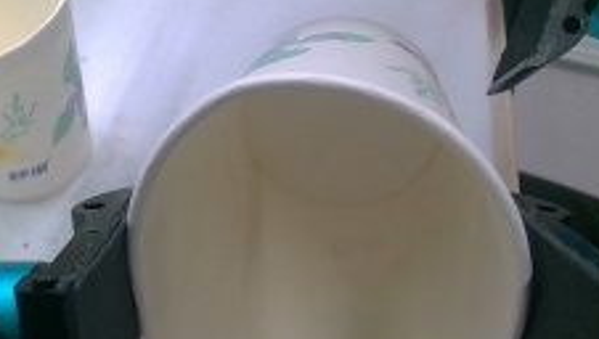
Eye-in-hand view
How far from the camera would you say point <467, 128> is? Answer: 269 mm
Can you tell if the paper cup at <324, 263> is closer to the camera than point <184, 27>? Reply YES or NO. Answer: YES
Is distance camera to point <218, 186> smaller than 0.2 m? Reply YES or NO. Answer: YES
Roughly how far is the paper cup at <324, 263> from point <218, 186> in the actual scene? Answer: 34 mm
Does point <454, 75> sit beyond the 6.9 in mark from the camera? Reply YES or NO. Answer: YES
